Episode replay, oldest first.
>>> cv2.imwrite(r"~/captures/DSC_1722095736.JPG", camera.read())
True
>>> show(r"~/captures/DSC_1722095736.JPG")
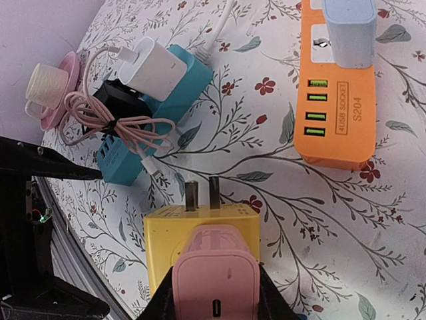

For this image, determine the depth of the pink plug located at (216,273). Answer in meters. 0.066 m, roughly.
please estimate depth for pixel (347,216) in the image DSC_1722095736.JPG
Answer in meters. 0.128 m from the camera.
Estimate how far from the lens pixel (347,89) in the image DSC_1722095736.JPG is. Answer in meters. Roughly 0.113 m from the viewpoint.
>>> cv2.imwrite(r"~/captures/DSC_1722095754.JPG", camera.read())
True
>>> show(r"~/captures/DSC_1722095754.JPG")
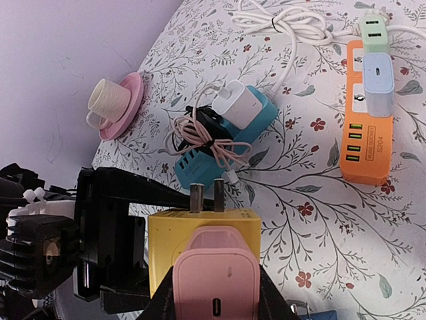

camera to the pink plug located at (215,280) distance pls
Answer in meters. 0.069 m from the camera.
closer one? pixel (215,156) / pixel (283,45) Pixel (215,156) is closer.
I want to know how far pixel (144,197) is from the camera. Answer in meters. 0.142 m.
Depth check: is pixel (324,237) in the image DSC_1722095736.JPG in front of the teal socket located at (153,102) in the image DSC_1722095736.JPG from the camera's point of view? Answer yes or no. Yes.
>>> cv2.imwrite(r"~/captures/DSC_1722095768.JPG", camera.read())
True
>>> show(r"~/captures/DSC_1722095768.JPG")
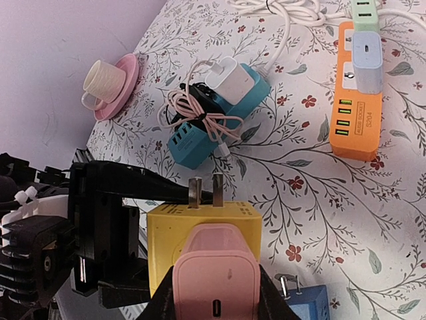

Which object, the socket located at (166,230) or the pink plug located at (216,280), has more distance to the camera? The socket, I'd say.
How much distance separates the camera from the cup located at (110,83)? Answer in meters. It's roughly 0.513 m from the lens.
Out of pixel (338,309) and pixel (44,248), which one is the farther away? Pixel (338,309) is further.
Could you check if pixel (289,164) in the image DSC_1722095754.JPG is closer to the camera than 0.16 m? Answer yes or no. No.
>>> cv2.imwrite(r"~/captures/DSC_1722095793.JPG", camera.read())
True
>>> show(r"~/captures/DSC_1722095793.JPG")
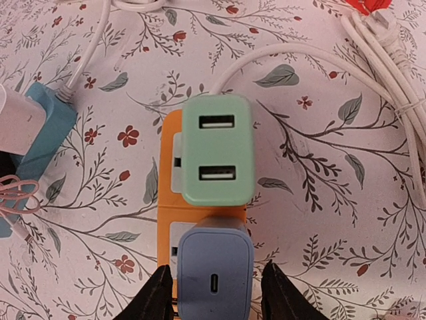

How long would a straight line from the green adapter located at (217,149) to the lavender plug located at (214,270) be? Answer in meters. Close to 0.042 m.
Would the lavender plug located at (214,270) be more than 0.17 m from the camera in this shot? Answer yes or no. No.
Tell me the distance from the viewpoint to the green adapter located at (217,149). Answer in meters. That's 0.076 m.
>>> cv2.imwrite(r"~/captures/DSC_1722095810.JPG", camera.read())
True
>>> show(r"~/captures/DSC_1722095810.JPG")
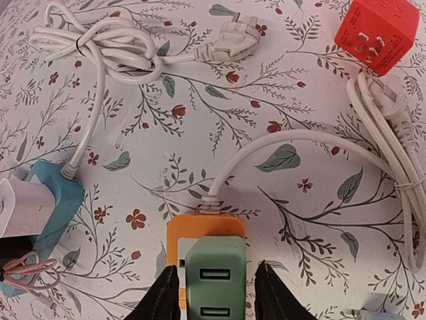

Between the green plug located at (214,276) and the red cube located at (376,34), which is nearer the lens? Should be the green plug.
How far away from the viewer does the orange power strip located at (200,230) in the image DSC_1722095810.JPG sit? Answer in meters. I'd say 0.132 m.
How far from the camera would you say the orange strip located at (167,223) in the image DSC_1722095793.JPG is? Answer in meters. 0.119 m.
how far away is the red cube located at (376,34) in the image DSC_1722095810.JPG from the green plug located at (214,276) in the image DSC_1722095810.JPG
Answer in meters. 0.206 m
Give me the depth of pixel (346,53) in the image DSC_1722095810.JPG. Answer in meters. Looks like 0.175 m.
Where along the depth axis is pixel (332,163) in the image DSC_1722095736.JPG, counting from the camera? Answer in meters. The camera is 0.125 m from pixel (332,163) in the image DSC_1722095736.JPG.
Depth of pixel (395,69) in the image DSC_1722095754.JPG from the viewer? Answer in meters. Approximately 0.190 m.
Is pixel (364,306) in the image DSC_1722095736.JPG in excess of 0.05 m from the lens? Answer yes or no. Yes.
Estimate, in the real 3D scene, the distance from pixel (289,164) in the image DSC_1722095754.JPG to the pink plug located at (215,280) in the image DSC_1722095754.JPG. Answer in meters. approx 0.201 m
